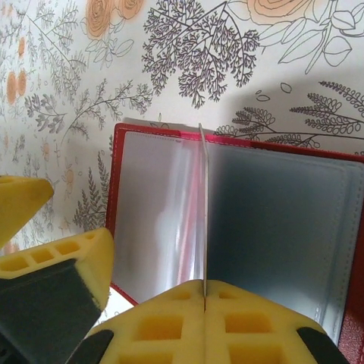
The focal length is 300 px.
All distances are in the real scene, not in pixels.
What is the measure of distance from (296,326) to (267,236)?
0.043m

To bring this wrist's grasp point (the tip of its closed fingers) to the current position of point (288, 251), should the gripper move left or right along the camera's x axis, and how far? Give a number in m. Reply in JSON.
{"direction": "right", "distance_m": 0.029}

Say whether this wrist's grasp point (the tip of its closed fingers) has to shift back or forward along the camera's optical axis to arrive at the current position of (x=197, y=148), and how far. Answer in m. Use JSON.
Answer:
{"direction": "forward", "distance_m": 0.040}

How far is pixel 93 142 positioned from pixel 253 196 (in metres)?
0.150

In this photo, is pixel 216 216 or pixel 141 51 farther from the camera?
pixel 141 51

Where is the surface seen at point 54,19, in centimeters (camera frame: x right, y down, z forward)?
(-11.2, -14.4, 26.7)

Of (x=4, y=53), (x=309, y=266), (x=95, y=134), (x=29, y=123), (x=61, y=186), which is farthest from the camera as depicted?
(x=4, y=53)

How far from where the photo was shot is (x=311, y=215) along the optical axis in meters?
0.091

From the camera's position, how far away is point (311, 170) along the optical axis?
90 mm

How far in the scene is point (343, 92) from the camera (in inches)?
3.74

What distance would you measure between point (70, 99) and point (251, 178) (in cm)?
19.5

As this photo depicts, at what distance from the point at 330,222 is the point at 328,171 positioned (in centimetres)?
1.5

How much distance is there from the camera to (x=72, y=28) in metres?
0.242

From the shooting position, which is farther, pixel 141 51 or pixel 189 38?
pixel 141 51

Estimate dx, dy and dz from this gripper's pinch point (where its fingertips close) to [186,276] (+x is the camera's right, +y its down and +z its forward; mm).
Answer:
(-5, 9, 47)

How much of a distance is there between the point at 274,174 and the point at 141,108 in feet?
0.341

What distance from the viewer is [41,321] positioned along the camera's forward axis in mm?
127

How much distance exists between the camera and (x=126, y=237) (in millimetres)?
180

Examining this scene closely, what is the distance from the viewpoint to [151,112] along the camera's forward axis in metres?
0.171

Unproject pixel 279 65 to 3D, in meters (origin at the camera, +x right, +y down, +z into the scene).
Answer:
(0.038, -0.045, 0.112)

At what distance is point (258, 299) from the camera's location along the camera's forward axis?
0.245 feet

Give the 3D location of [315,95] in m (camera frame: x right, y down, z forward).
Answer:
(0.047, -0.031, 0.102)

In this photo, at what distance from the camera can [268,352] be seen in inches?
2.26

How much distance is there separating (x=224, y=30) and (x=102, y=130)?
11.4 centimetres

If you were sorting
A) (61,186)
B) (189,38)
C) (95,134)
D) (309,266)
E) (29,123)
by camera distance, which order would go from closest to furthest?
(309,266) → (189,38) → (95,134) → (61,186) → (29,123)

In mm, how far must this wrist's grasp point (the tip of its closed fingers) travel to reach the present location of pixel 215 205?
39
